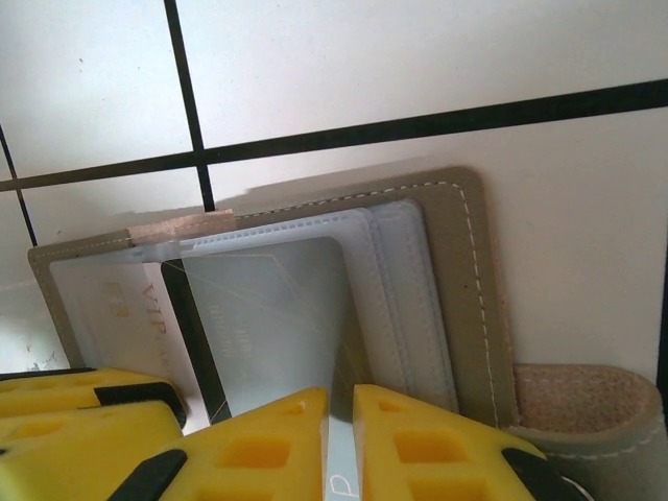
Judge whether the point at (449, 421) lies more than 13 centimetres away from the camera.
No
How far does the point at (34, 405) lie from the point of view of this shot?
Measured from the camera, the point at (34, 405) is 11.4 centimetres away.
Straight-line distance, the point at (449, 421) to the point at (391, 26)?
The Euclidean distance from the point at (449, 421) to the point at (391, 26) measures 7.2 centimetres.
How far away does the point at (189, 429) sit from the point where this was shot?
The z-distance from the camera to the point at (189, 429) is 12.7 centimetres.
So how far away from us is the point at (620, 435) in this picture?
In camera coordinates, the point at (620, 435) has a depth of 7.0 centimetres.
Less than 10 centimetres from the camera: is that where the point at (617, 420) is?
Yes
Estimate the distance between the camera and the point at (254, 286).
From where the picture was taken, the point at (254, 286) is about 9.5 centimetres away.
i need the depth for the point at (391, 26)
As far as I can tell, the point at (391, 26) is 7.5 centimetres from the camera.
